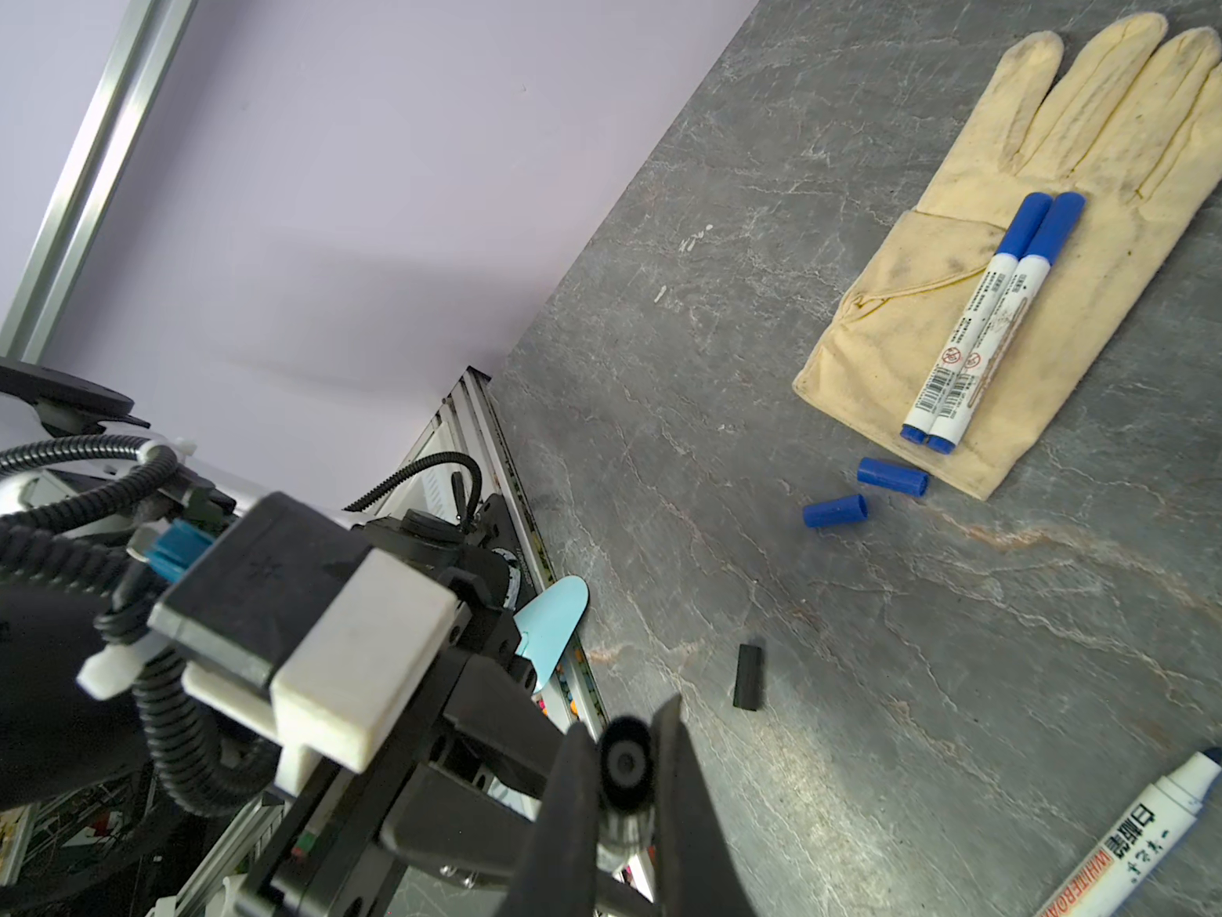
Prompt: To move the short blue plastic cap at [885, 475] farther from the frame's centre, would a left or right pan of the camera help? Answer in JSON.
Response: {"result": "left"}

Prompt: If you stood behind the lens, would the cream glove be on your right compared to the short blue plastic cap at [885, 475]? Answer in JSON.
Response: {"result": "yes"}

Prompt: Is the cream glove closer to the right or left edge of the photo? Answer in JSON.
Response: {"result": "right"}

